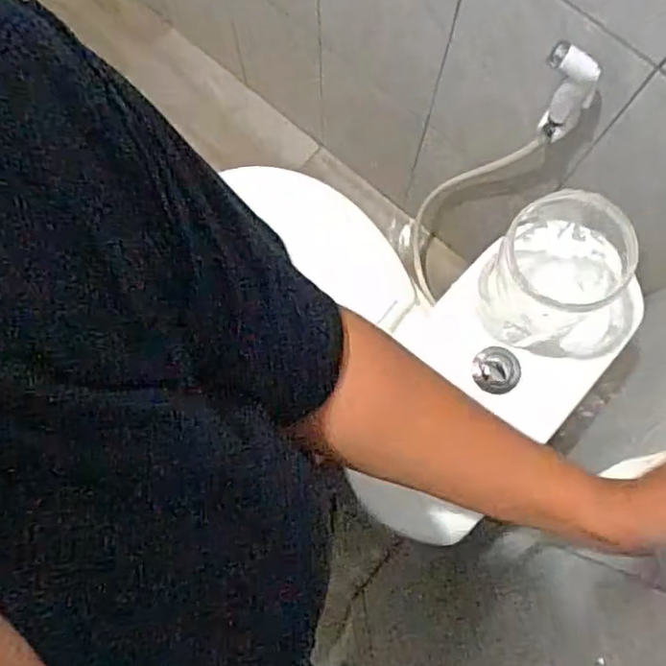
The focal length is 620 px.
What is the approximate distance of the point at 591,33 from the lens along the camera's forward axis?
0.70m

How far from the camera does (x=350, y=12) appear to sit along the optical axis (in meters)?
0.96

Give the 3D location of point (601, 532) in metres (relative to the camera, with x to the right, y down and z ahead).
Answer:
(0.168, 0.125, 0.389)

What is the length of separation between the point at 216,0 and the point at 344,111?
33.9 cm

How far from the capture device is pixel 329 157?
145.2 centimetres

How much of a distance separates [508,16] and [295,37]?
0.57 meters

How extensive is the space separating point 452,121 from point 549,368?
625 mm

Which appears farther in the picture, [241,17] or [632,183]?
[241,17]

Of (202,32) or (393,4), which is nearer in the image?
(393,4)

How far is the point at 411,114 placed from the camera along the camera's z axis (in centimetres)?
113.9

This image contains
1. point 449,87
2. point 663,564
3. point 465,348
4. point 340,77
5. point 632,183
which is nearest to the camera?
point 663,564

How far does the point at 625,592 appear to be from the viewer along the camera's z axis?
440 millimetres

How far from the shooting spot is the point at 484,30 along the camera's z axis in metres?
0.83

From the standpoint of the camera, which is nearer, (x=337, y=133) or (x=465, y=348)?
(x=465, y=348)

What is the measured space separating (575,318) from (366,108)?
73.9cm

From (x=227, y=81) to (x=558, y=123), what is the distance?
0.95 m

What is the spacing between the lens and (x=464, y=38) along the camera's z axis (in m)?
0.88

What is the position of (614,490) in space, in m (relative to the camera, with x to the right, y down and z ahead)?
(0.180, 0.101, 0.397)

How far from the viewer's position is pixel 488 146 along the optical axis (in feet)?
3.59

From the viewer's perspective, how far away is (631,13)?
64.5 centimetres

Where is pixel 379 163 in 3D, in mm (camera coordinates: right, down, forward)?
(101, -366, 1342)

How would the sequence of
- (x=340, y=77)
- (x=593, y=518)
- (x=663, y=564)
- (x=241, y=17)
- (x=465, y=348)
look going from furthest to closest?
(x=241, y=17) → (x=340, y=77) → (x=465, y=348) → (x=663, y=564) → (x=593, y=518)

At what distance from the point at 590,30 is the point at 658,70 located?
3.46 inches
